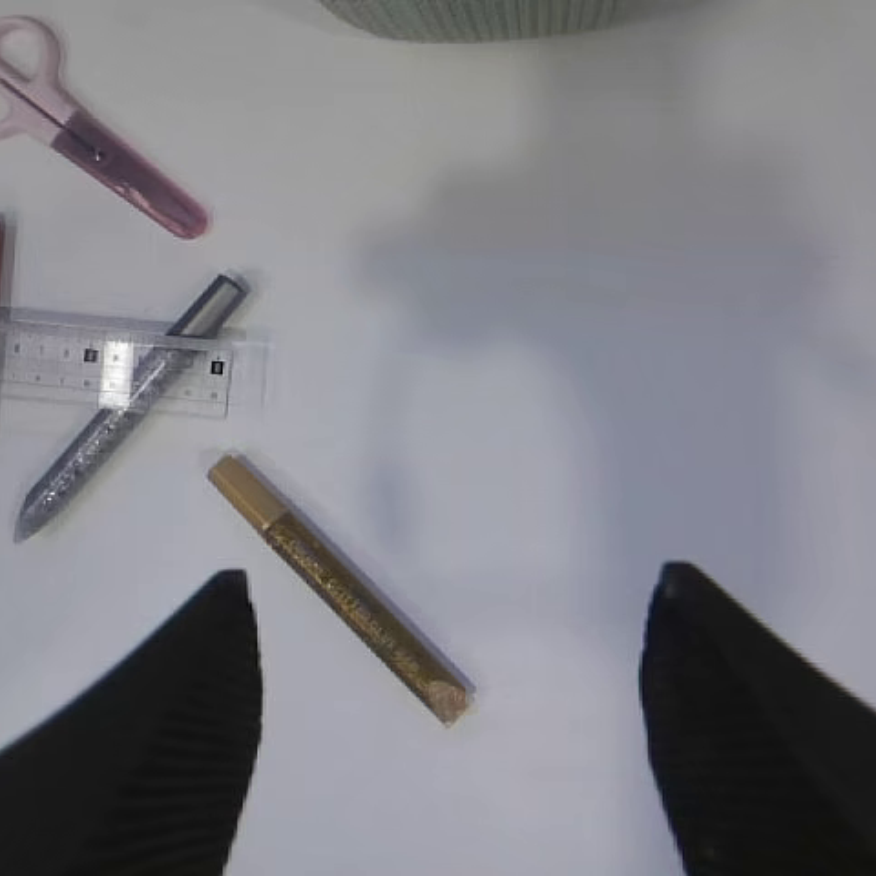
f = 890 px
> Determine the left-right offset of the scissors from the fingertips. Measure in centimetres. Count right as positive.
-15.6
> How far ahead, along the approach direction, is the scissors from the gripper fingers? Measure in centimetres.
28.4
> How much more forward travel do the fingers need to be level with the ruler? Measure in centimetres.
22.7
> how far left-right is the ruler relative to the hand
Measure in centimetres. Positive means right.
-14.6
